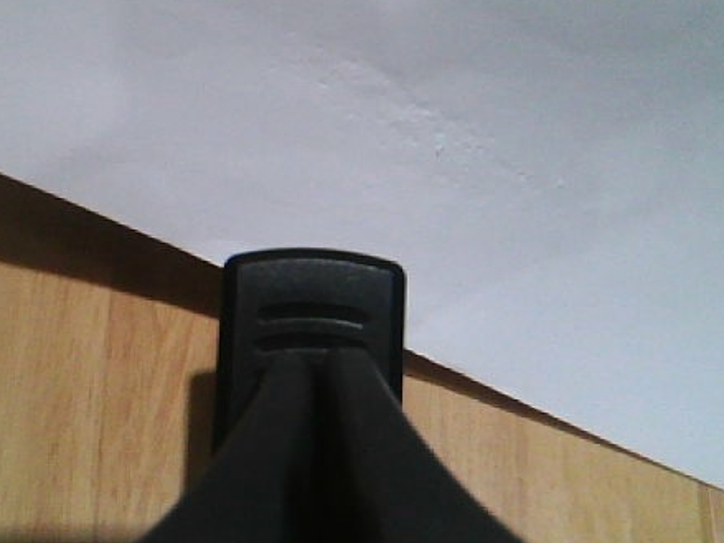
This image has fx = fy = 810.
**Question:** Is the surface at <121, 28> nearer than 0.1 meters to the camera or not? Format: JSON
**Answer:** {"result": false}

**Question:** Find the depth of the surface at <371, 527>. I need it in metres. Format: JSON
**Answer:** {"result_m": 0.076}

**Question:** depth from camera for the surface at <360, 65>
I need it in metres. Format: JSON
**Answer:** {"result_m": 0.208}

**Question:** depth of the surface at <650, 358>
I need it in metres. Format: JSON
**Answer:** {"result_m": 0.227}

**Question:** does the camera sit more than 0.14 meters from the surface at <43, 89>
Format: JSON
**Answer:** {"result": true}

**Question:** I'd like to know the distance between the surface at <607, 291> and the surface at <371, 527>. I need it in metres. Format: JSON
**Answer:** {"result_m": 0.164}

